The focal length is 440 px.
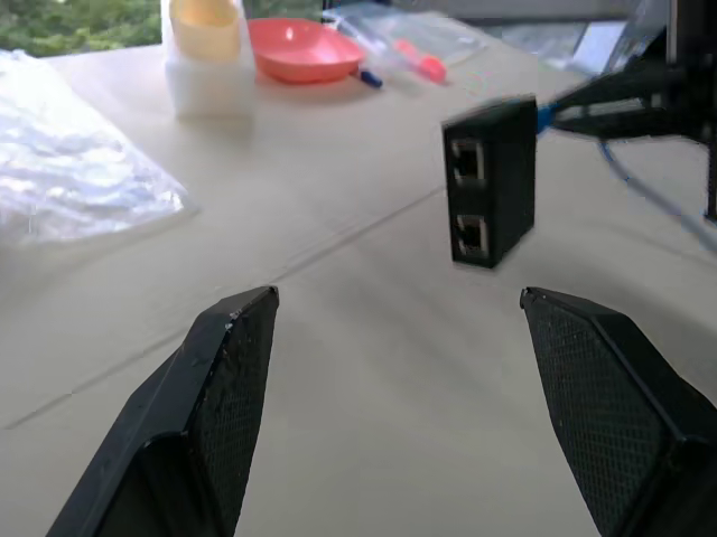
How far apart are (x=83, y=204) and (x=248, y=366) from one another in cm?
27.2

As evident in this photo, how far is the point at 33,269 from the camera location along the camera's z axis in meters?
0.252

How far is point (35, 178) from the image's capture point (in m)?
0.289

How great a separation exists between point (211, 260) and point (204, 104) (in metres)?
0.177

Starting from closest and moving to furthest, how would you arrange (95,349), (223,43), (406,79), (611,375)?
1. (611,375)
2. (95,349)
3. (223,43)
4. (406,79)

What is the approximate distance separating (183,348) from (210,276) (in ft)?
0.697

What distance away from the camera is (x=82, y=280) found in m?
0.252

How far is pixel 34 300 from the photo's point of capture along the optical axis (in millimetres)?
237

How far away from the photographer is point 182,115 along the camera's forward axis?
1.279ft

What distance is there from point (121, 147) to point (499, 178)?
0.313m

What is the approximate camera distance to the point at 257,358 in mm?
83

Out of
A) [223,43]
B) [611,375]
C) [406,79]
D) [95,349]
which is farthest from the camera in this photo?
[406,79]

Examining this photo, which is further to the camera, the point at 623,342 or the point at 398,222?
the point at 398,222

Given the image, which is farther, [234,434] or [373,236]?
[373,236]

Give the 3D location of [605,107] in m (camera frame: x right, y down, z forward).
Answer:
(0.109, -0.072, 0.194)

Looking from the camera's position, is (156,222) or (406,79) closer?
(156,222)

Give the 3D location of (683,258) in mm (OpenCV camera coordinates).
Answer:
(272, -10, 365)

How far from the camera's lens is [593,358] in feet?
0.236

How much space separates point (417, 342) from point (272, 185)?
6.89 inches

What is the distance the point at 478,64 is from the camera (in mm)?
636

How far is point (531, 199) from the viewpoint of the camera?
16.8cm

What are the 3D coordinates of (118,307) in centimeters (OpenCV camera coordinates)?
(-13.4, 2.0, 24.4)

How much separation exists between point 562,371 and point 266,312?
5.9 centimetres
